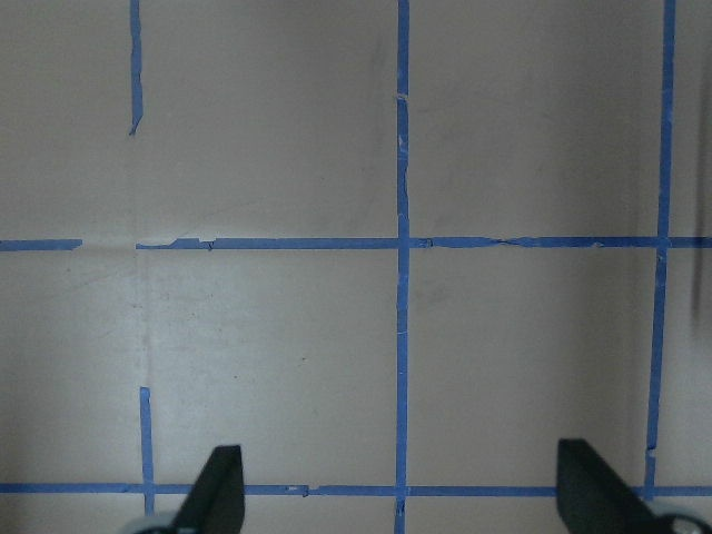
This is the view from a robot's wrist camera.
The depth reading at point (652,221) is 47.0 cm.
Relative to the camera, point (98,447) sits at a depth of 49.9 cm.
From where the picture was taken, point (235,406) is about 49.3 cm away.
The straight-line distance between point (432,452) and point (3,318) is 42.7 cm.
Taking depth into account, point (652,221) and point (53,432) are 59.8 cm apart.
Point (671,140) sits 46.4 cm from the camera.
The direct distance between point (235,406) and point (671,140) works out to 47.1 cm.
